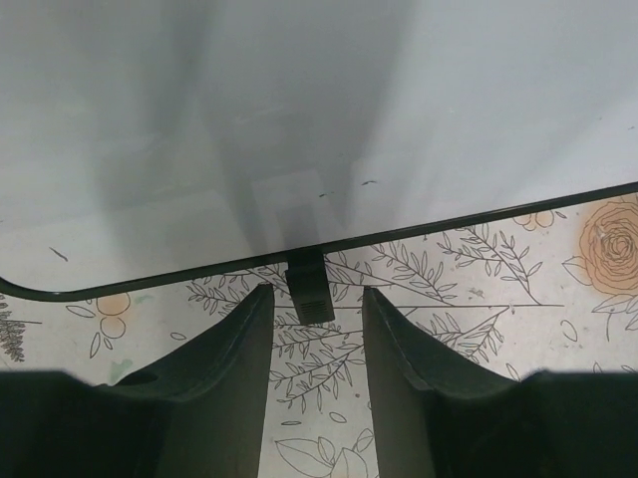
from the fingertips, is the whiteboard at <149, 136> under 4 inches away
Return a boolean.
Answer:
True
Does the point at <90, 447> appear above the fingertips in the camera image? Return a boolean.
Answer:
False
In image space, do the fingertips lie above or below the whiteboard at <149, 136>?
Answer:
Below
